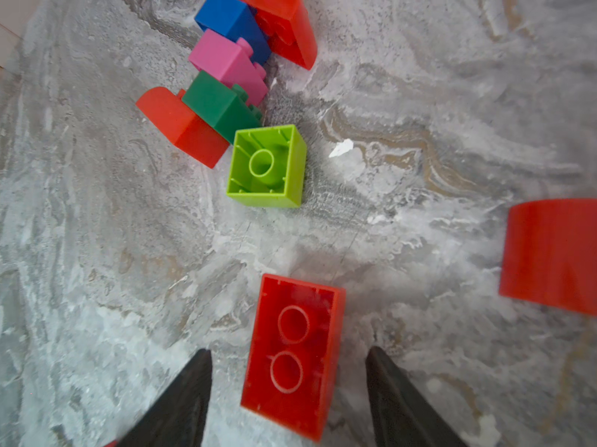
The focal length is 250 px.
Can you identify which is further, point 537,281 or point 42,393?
point 42,393

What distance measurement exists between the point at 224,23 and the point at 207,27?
1.3cm

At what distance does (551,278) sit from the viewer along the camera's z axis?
8.0 centimetres

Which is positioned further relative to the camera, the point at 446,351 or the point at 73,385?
the point at 73,385

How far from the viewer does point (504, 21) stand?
11.3cm

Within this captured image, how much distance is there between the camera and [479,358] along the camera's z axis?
0.306ft

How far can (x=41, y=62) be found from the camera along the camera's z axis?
0.282 meters

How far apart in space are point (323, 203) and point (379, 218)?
2.8 cm

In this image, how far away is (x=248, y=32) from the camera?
0.135 meters

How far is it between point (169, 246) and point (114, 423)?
0.325 feet

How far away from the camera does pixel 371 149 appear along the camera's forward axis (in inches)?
4.81

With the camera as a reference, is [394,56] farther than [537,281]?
Yes

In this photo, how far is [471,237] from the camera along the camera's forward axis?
10.1 centimetres

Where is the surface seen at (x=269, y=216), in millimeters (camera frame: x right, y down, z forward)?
(-16, -4, 135)

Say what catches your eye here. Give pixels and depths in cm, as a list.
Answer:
- lime brick (266, 166): 12.3 cm
- red brick (293, 355): 9.5 cm

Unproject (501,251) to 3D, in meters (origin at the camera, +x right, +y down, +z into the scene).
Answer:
(0.077, 0.010, 0.097)

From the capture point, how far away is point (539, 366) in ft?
0.288
